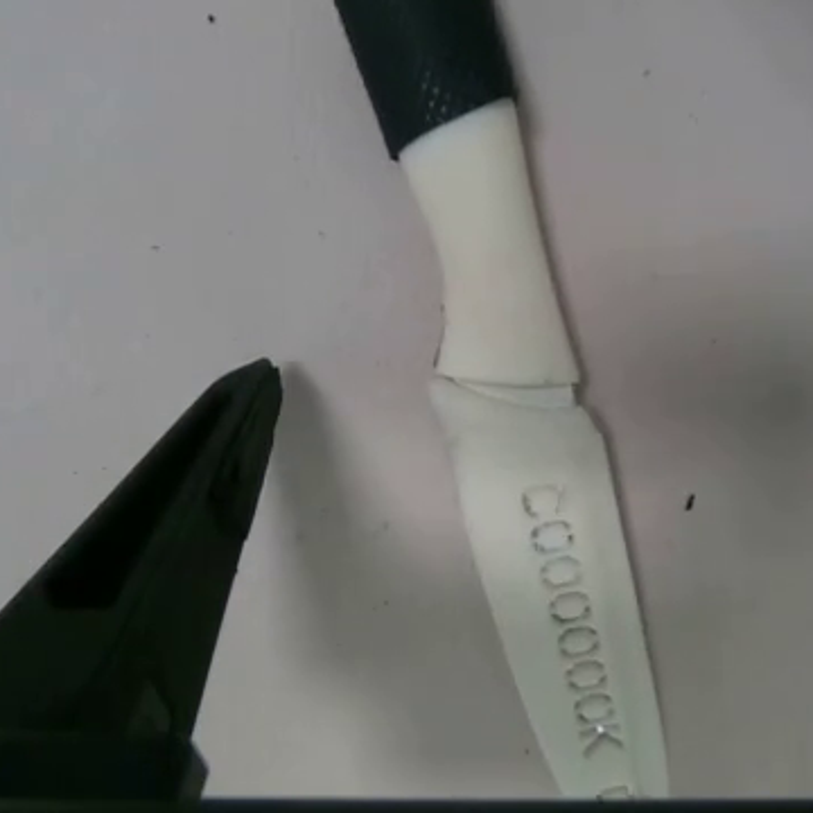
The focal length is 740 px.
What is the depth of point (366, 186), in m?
0.117
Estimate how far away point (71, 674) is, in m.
0.066
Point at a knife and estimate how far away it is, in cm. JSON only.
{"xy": [525, 441], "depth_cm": 12.4}
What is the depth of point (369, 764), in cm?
14.8
